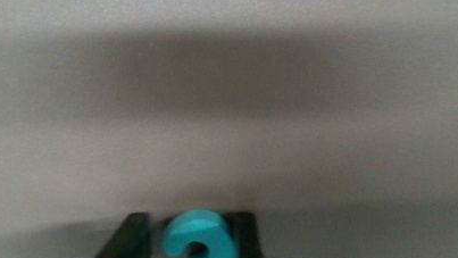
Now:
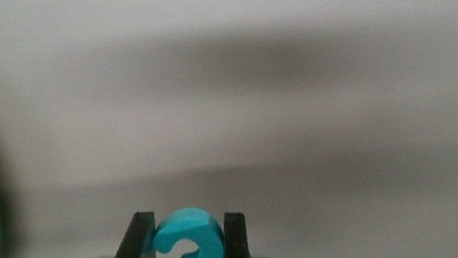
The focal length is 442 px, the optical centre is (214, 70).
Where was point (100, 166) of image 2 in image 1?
out of view
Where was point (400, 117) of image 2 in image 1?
[115, 42]
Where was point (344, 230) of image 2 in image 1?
[43, 213]
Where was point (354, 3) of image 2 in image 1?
out of view
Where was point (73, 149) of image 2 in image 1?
out of view
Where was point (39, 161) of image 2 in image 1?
out of view
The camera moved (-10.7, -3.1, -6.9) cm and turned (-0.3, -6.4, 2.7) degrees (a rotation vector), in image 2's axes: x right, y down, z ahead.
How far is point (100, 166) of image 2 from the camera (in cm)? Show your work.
Match in image 1: out of view, so can't triangulate
Depth ≈ 22.7 cm
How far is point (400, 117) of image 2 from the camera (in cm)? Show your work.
Match in image 1: (115, 42)
Lens distortion: small
Corrected for the turn = (115, 42) rotated by (0.3, 6.4, -2.7) degrees = (165, 44)
Parallax in x = 165 − 400 = -235 px
Pixels from centre = 165 − 214 = -49 px
Depth = (focal length × move right − pixels from centre × move ahead) ÷ parallax = (442 × (-10.7) − (-49) × (-6.9)) ÷ (-235) = (-4729.4 − 338.1) ÷ (-235) = -5067.5 ÷ (-235) = 21.6 cm
